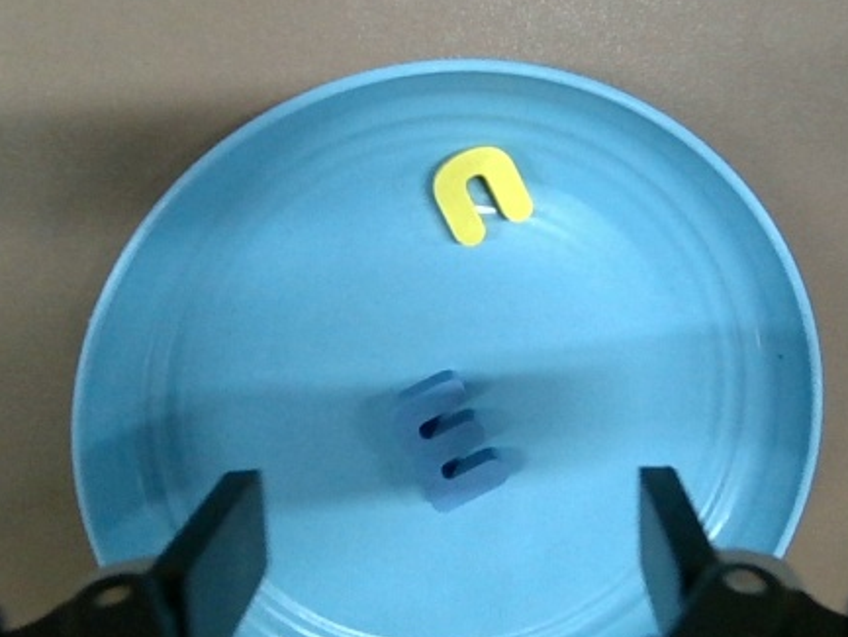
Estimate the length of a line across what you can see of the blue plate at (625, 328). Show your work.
Physical size ≈ 19.3 cm
Edge pixels: (81, 370), (819, 370)
Apparent size = 819 − 81 = 738 px
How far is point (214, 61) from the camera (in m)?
0.200
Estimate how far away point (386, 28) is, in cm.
20.5
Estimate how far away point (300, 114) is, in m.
0.184
